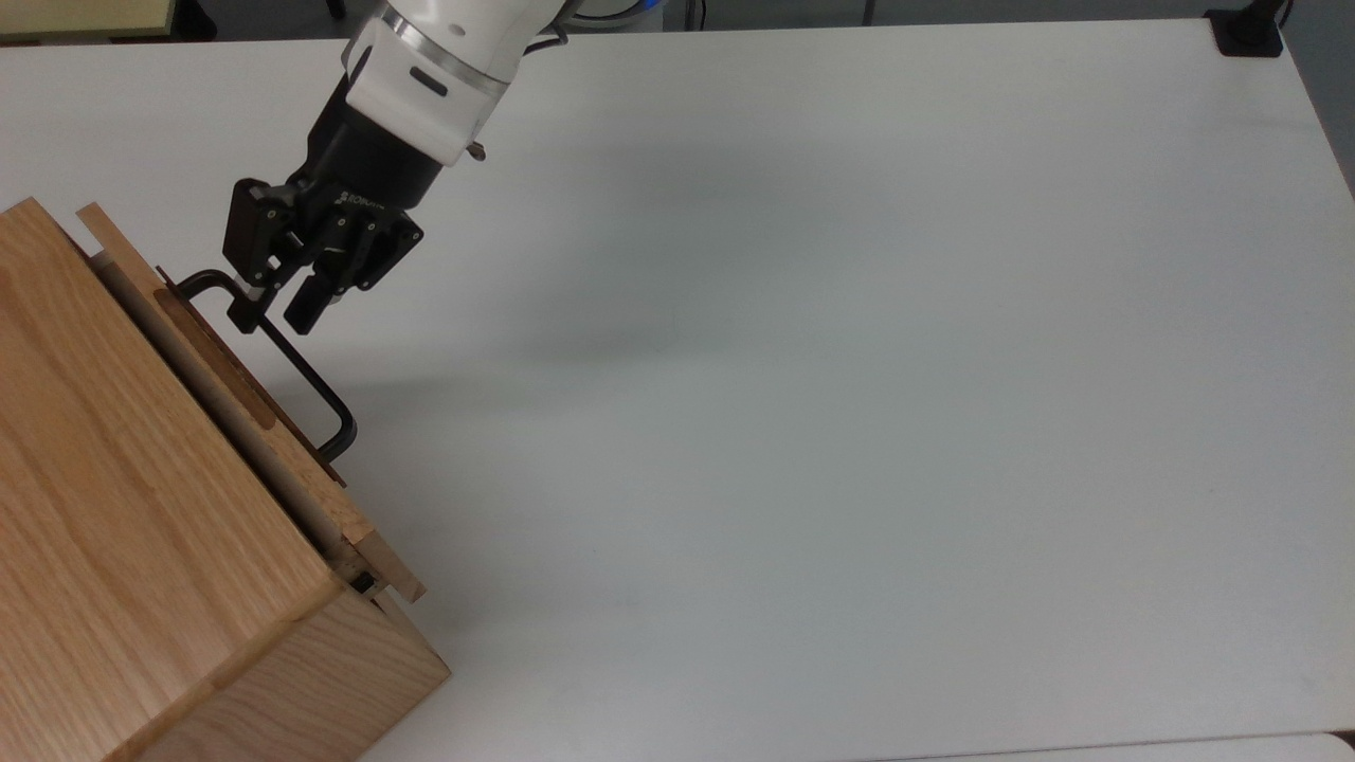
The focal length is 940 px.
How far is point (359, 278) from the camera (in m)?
0.65
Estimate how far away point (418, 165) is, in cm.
56.3
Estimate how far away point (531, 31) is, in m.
0.54
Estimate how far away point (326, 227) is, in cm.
57.5
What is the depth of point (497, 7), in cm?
51.6
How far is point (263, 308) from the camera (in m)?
0.60
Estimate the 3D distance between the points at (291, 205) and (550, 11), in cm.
19.1
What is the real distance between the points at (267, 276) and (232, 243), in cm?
2.8
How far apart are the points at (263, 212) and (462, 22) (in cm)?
15.6
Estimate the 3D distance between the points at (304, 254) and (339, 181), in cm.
5.2
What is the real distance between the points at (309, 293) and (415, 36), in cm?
20.9
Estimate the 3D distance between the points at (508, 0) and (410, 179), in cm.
12.2
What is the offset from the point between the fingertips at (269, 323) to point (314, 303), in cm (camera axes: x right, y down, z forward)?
2.7, -1.4, 0.9
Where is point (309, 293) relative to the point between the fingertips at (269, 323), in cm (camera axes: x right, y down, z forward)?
2.2, -2.1, 1.1
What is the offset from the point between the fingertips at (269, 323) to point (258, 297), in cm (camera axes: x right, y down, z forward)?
0.9, -1.4, -3.7
